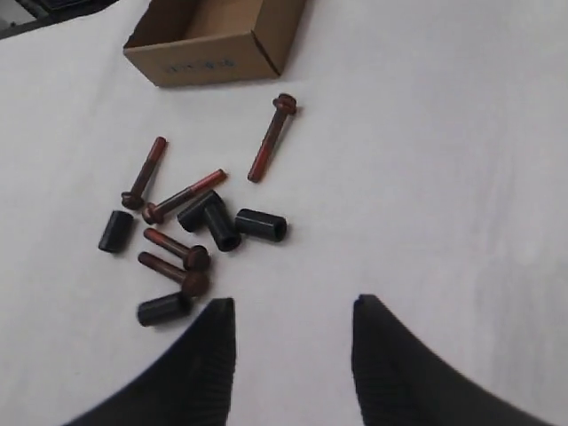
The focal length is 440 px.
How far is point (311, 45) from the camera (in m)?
0.359
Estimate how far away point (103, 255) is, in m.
0.344
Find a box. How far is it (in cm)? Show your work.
Position in the image: (191, 65)
Opposite edges: (126, 43), (292, 43)
Size in the image = 292 - 126 = 166 px
Real size ~ 14.8 cm
Depth = focal length * real size / size in the image = 440 * 14.8 / 166 = 39.2 cm
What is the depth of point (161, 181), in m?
0.356
